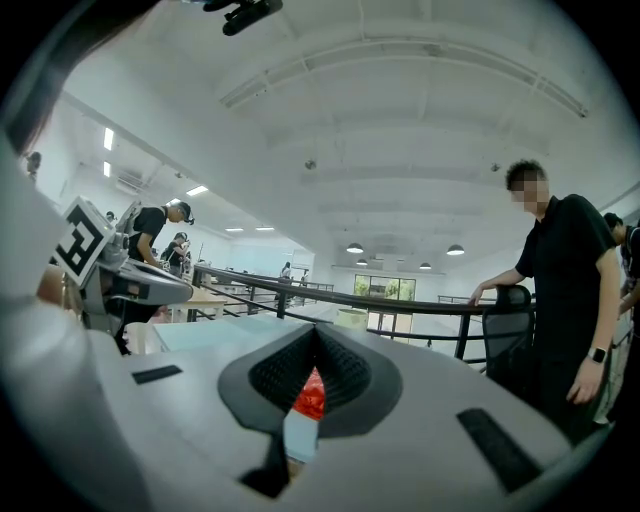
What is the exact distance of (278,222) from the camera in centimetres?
353.0

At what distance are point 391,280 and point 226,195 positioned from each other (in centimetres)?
610.2

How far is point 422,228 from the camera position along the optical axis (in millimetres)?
4826

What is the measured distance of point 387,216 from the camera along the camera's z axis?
467.5 centimetres

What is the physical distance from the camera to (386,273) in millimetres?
5754

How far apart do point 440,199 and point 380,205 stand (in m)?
1.75

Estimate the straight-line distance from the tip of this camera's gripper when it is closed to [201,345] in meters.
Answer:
0.63

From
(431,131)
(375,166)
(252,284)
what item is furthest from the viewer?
(375,166)

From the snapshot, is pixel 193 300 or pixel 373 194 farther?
pixel 373 194

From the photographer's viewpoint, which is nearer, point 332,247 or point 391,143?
point 391,143

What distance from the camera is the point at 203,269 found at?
164.4 cm

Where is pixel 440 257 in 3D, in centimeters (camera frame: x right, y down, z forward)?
(506.5, 36.0, 517.7)

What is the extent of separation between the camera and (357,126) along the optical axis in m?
2.11

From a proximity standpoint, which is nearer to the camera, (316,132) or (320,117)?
(320,117)

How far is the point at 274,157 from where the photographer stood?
2.90 metres

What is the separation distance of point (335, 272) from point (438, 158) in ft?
16.58

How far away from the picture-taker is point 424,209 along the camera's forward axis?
153.79 inches

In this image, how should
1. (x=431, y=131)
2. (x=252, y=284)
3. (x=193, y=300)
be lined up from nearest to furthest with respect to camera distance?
(x=193, y=300), (x=252, y=284), (x=431, y=131)

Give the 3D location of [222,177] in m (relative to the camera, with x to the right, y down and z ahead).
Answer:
(-1.486, -1.110, 1.963)

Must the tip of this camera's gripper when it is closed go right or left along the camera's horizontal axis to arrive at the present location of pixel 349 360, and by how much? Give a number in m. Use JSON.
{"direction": "right", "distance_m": 0.024}

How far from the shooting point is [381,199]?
4040 millimetres

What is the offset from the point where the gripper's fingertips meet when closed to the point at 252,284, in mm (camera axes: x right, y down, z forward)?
(-629, 293, 1251)

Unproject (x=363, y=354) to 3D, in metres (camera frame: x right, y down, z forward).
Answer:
(0.023, 0.054, 0.065)

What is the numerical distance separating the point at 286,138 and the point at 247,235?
180.54 inches

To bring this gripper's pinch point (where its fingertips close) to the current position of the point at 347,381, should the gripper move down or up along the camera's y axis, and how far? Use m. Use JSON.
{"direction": "down", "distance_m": 0.024}

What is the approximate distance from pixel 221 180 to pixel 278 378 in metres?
2.65

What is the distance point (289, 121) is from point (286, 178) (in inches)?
55.56
